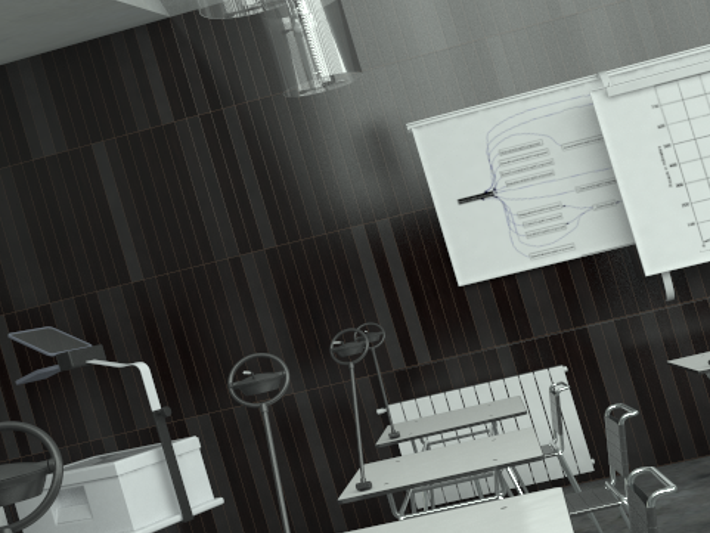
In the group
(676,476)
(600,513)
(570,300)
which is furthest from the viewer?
(570,300)

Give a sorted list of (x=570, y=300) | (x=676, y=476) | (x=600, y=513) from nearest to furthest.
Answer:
(x=600, y=513)
(x=676, y=476)
(x=570, y=300)

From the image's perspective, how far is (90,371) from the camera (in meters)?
7.91

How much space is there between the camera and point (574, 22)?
7.70 metres

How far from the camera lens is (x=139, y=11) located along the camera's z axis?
723 cm

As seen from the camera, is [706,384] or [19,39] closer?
[19,39]

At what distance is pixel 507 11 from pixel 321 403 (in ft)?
8.35

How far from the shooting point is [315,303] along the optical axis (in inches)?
306

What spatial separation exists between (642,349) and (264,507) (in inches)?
94.6

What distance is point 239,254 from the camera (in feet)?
25.7

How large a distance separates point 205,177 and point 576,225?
2201 mm

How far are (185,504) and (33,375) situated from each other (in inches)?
31.0

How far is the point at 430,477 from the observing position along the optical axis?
172 inches

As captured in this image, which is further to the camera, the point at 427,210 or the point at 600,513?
the point at 427,210

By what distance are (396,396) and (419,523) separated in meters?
4.23

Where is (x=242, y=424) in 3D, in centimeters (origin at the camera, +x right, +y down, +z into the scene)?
(-68, 95, 782)

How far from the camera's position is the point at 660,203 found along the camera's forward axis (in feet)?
24.2

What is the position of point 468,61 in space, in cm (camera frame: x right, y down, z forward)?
(66, -120, 774)

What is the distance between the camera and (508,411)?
238 inches

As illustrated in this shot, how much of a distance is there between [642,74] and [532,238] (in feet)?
3.67

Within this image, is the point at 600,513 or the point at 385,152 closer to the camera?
the point at 600,513

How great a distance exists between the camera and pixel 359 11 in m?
7.82

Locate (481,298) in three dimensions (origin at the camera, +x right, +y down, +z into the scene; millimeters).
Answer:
(737, 192, 7685)
